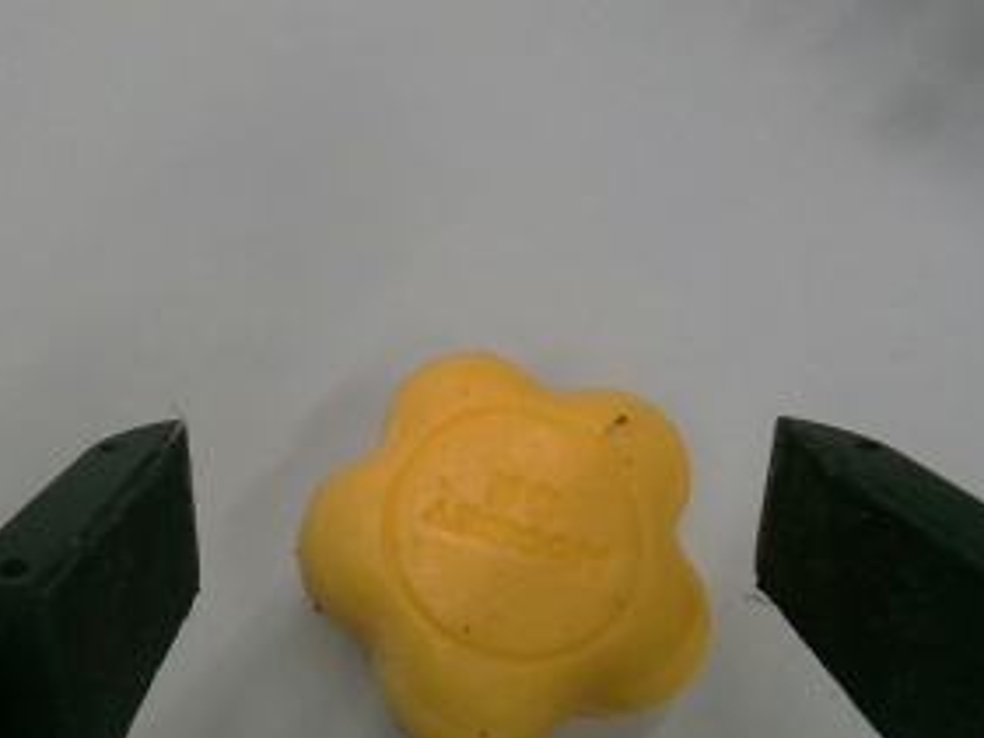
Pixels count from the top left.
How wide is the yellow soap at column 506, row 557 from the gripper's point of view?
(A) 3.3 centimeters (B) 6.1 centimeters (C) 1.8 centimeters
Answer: B
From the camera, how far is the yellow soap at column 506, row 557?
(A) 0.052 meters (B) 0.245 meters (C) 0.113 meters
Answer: C
